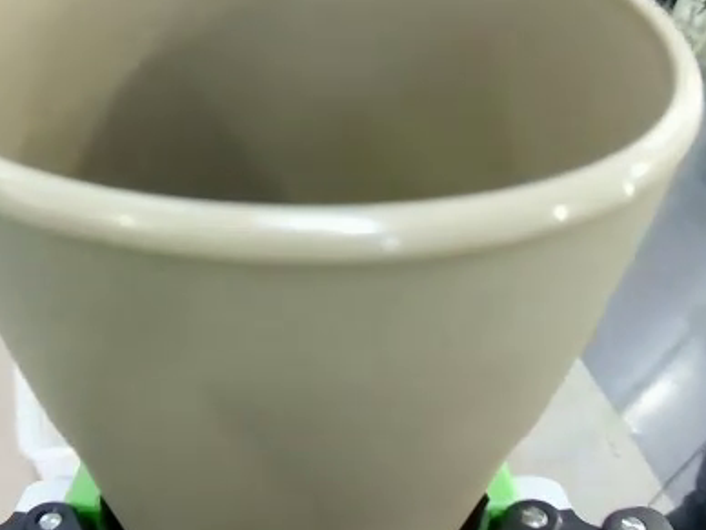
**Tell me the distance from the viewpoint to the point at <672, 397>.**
About 1.88 m

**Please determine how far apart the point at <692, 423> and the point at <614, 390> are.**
About 0.30 m

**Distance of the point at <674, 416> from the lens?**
About 1.83 m

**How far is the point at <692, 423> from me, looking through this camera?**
About 1.82 m

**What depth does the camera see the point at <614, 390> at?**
About 1.85 m

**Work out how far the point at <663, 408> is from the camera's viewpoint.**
About 1.84 m

